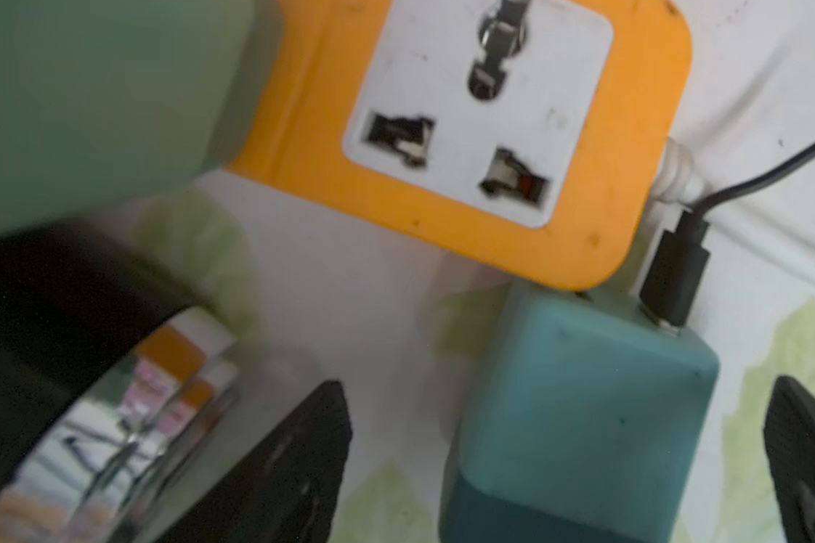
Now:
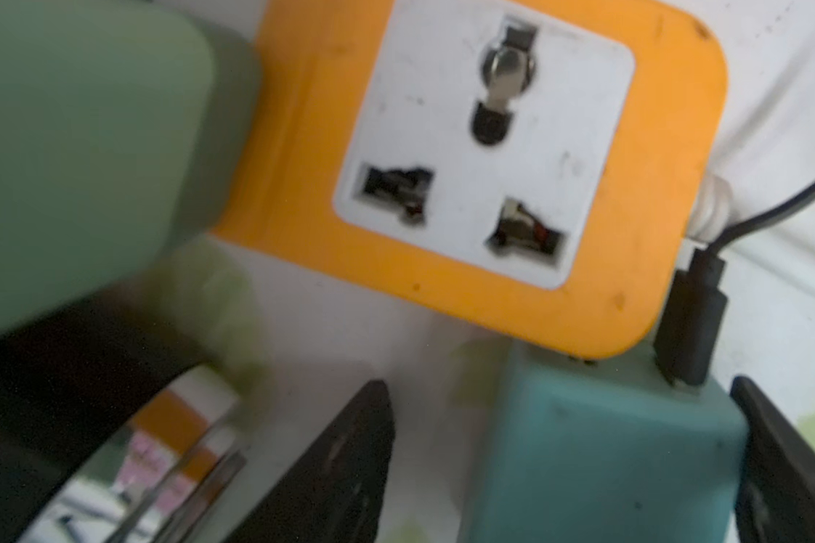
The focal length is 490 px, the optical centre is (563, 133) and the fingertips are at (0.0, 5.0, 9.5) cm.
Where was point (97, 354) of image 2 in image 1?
[99, 289]
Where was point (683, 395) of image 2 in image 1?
[666, 333]
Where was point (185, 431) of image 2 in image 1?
[186, 362]
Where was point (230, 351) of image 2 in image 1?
[223, 299]
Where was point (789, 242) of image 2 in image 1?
[746, 209]
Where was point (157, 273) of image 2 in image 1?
[152, 222]
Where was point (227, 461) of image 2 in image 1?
[223, 394]
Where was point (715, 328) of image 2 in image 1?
[696, 280]
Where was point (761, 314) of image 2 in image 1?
[717, 274]
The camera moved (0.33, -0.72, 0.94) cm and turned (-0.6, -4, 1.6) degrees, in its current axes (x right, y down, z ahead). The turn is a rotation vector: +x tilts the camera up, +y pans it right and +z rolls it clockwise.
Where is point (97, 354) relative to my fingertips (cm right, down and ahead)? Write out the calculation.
In image 1: (99, 289)
Lens distortion: small
Corrected for the turn = (99, 289) rotated by (0.6, 4, -1.6) degrees = (165, 286)
Shift in x = 165 - 97 = 68 px
Pixels from centre = 165 - 563 = -398 px
Depth = (focal length * move right - pixels from centre * move ahead) / shift = (490 * 0.33 - (-398) * 0.94) / 68 = (161.7 - (-374.12)) / 68 = 535.82 / 68 = 7.9 cm
Right of the camera ~ -7.5 cm
Down from the camera ~ 3.4 cm
From the fingertips = (right, down, depth) - fingertips = (-7.5, 3.4, 7.9) - (0.0, 5.0, 9.5) = (-7.5, -1.6, -1.6) cm
Between the fingers? no
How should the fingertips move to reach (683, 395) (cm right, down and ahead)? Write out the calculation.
In image 1: (666, 333)
Lens distortion: small
Corrected for the turn = (666, 333) rotated by (0.6, 4, -1.6) degrees = (707, 327)
Shift in y = 327 - 395 = -68 px
Pixels from centre = 327 - 133 = 194 px
Depth = (focal length * move down - pixels from centre * move ahead) / shift = (490 * (-0.72) - 194 * 0.94) / (-68) = (-352.8 - 182.36) / (-68) = -535.16 / (-68) = 7.9 cm
Right of the camera ~ 1.9 cm
Down from the camera ~ 3.9 cm
From the fingertips = (right, down, depth) - fingertips = (1.9, 3.9, 7.9) - (0.0, 5.0, 9.5) = (1.9, -1.1, -1.6) cm
Between the fingers? maybe
